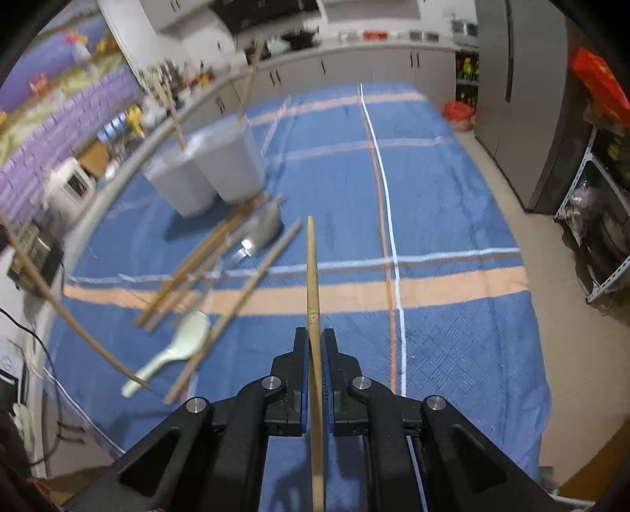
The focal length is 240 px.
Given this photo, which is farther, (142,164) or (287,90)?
(287,90)

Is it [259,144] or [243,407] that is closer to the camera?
[243,407]

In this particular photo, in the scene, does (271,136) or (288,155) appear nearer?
(288,155)

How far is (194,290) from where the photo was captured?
250mm

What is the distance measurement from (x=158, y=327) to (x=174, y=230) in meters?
0.157

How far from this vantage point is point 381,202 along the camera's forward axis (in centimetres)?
24.5

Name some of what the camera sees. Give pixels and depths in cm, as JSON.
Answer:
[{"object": "pale ceramic spoon", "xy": [173, 350], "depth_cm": 20.8}]

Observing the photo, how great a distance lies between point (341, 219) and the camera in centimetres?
24.7

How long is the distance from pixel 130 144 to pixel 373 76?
1936 millimetres

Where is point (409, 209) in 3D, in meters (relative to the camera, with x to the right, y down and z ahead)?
(0.103, -0.066, 0.231)

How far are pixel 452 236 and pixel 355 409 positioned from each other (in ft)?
0.641

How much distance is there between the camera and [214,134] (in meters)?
0.276

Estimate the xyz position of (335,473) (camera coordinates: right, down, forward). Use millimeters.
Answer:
(18, 144, 129)

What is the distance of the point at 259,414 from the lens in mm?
64

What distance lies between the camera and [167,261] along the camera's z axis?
0.953 feet

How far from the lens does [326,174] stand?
0.293 meters

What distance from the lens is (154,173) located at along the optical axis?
9.88 inches

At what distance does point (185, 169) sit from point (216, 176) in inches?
1.69
